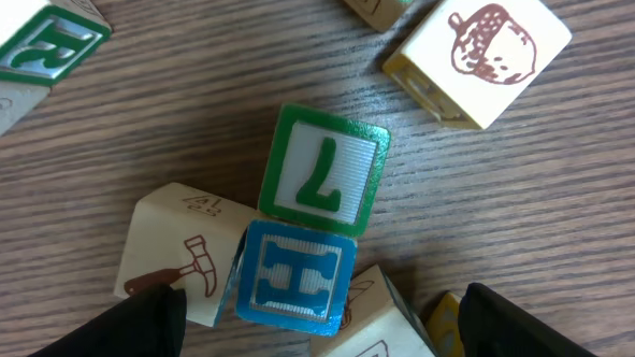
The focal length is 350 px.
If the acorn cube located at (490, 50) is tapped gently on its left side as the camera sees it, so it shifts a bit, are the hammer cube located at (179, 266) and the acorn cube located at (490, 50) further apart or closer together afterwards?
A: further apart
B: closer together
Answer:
A
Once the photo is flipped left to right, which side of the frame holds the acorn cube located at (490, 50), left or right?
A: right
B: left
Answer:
B
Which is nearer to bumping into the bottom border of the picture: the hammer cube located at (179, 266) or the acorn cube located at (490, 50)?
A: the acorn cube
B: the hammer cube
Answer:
B
